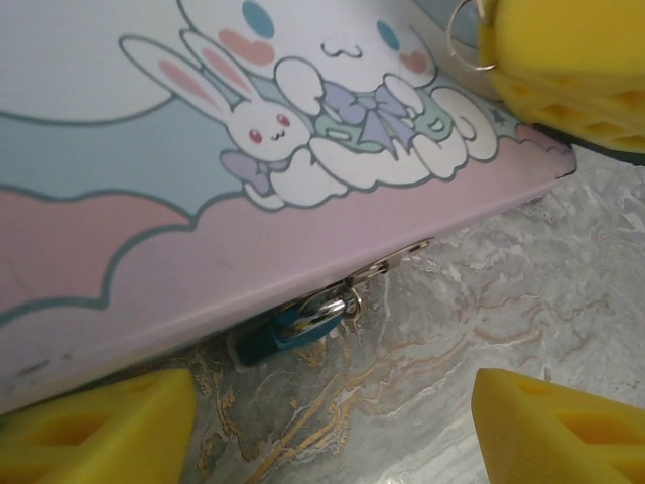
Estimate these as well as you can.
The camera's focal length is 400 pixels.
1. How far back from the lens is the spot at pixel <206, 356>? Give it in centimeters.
12 cm
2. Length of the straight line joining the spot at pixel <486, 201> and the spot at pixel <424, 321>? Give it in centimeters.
8 cm
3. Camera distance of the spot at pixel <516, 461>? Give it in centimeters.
7 cm
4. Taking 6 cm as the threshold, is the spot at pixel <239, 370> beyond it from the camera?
yes
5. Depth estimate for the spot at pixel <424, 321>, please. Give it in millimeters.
167 mm
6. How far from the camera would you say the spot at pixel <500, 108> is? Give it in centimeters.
11 cm
